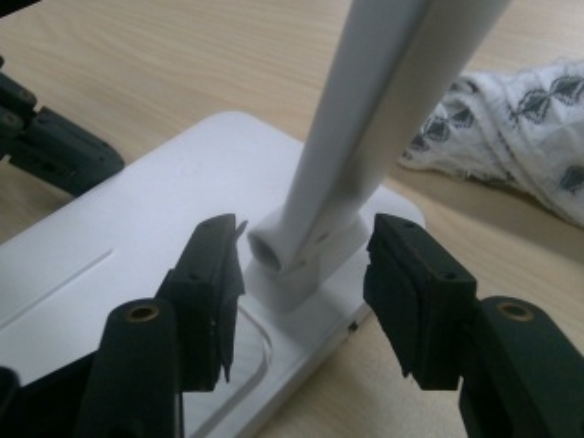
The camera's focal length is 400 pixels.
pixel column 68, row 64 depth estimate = 10.3 inches
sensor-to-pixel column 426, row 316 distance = 2.9 inches
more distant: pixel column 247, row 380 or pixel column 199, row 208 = pixel column 199, row 208
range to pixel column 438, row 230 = 6.5 inches
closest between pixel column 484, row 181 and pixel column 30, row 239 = pixel column 30, row 239
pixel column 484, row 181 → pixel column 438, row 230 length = 1.5 inches
